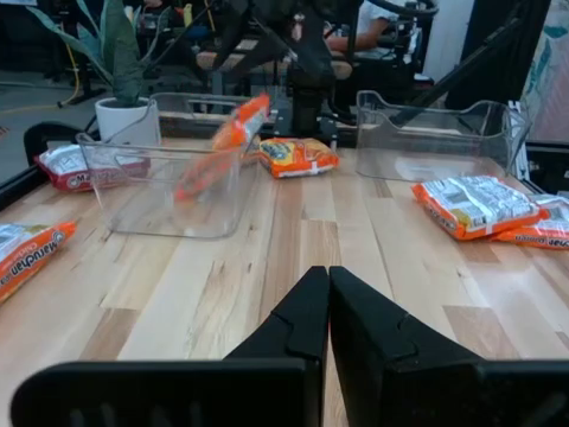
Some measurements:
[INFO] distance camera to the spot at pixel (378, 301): 3.1 in
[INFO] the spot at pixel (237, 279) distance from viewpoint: 14.6 in
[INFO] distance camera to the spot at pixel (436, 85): 27.6 in
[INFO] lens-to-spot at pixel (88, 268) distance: 14.7 in
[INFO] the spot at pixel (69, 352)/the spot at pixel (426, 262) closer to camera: the spot at pixel (69, 352)
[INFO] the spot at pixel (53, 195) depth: 20.1 in
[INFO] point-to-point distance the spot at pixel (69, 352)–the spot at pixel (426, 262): 13.4 in
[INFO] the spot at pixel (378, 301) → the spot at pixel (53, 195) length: 21.3 in
